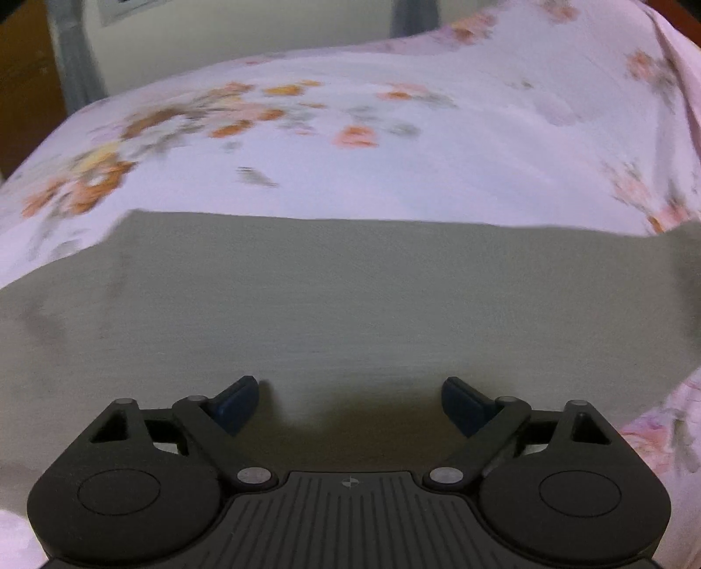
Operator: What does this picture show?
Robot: A black two-fingered gripper is in front of a plain grey cloth lying on pale pink fabric with a flower print.
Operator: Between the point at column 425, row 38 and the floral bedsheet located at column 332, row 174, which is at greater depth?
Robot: The point at column 425, row 38.
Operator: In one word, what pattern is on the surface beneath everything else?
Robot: Floral
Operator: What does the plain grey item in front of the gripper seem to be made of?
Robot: Woven fabric
